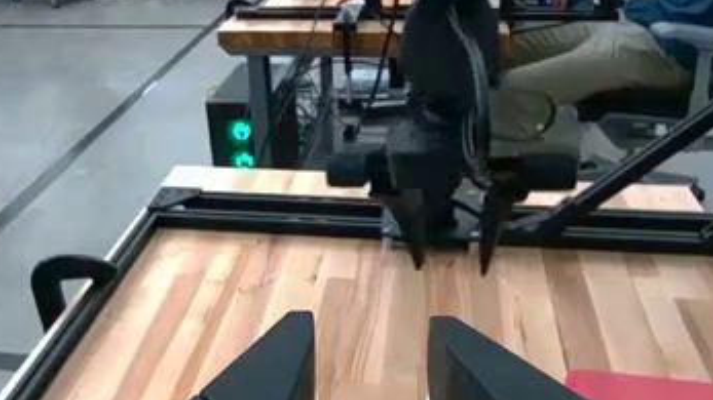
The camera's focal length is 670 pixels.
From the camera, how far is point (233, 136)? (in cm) 241.4 centimetres
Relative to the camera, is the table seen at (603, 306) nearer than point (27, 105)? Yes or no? Yes
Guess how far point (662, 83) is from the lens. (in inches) 83.7 inches
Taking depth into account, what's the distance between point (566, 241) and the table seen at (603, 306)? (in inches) 4.7 inches
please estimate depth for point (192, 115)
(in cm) 366.3 centimetres
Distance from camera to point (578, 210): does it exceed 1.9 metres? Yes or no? No
